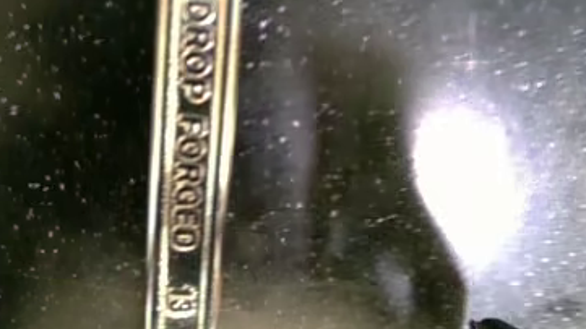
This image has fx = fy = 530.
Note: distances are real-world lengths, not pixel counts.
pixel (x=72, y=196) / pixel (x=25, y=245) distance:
1.2 centimetres.
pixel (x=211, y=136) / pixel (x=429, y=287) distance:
5.0 centimetres.
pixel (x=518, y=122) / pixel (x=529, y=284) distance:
3.2 centimetres.
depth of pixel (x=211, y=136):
8.0 centimetres.
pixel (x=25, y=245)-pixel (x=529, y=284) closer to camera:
Pixel (x=25, y=245).
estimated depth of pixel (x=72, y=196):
8.2 centimetres.
